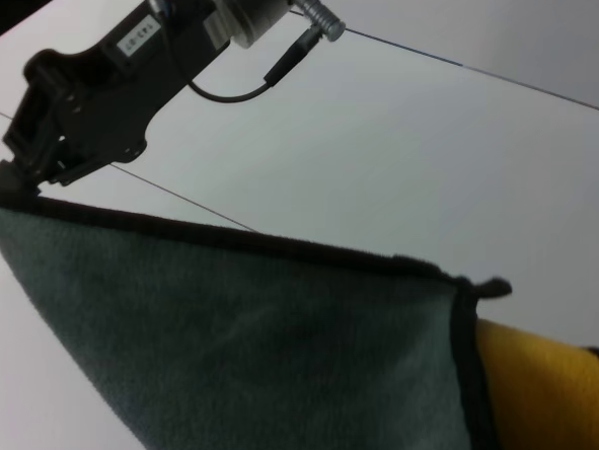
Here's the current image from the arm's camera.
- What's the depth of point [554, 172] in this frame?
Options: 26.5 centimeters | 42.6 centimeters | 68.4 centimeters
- 68.4 centimeters
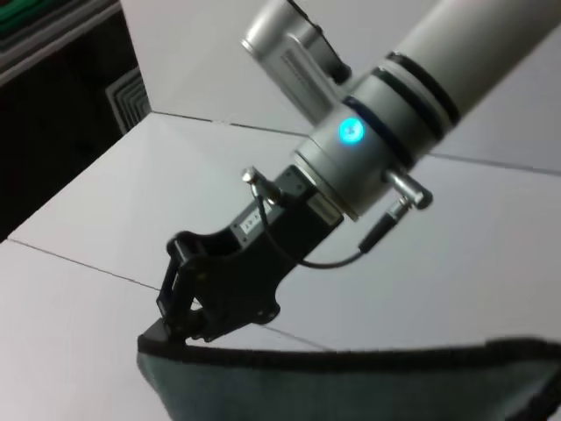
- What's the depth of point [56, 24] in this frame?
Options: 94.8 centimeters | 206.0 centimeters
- 206.0 centimeters
